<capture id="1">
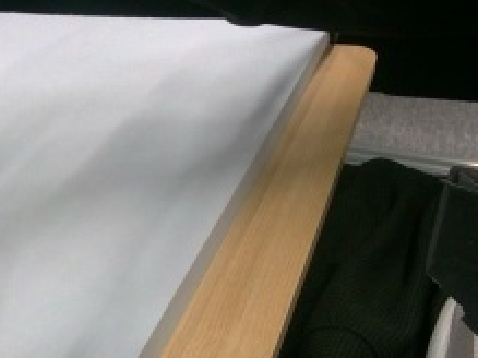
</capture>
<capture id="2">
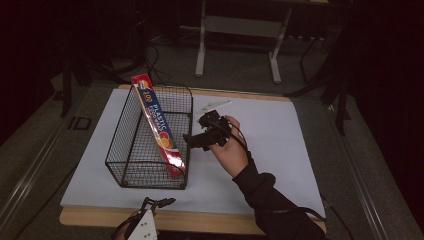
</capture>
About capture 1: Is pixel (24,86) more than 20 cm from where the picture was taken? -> yes
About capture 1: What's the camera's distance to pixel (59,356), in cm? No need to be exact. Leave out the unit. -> 21
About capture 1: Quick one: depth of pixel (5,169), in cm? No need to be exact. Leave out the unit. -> 33
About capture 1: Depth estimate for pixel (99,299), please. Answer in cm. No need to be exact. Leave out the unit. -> 24
